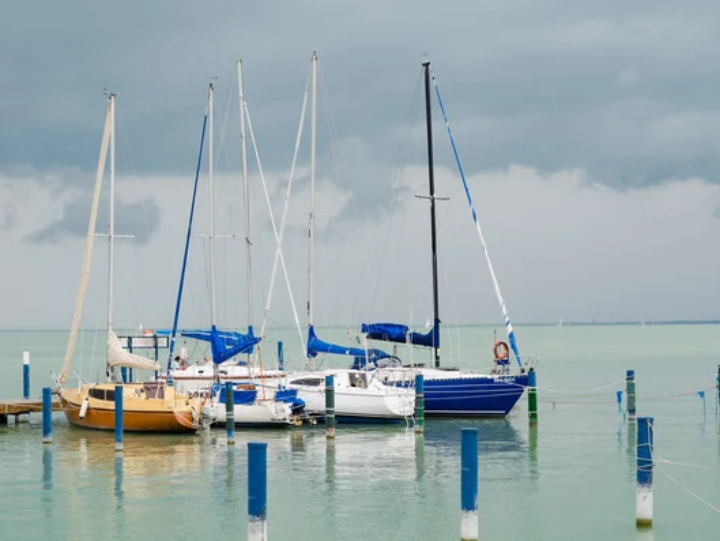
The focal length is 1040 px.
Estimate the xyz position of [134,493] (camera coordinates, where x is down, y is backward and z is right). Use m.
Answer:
(6.40, -29.73, -6.47)

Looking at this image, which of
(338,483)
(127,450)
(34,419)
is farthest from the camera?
(34,419)

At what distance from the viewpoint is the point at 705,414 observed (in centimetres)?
5153

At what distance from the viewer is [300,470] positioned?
3378cm

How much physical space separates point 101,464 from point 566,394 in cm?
4016

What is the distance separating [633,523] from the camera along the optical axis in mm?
25465

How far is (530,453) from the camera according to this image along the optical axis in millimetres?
38052

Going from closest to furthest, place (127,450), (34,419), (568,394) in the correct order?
(127,450) < (34,419) < (568,394)

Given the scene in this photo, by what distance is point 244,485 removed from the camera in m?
31.0

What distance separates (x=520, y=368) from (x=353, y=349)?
8.28 metres

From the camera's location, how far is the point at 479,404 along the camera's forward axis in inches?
1851

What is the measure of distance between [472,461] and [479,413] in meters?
26.9

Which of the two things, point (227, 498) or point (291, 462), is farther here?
point (291, 462)

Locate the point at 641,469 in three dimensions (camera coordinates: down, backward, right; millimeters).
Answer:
(4288, -22579, 6076)

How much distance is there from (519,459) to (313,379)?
449 inches

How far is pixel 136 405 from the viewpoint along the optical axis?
135 ft

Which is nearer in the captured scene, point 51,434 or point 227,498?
point 227,498

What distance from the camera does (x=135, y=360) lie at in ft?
147

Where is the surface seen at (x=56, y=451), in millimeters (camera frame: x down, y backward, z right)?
(6720, -38463, -11263)

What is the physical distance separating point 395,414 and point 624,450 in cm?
979

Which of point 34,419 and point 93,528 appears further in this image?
point 34,419

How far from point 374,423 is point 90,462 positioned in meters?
13.4

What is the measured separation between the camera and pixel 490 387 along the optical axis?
46.7 metres
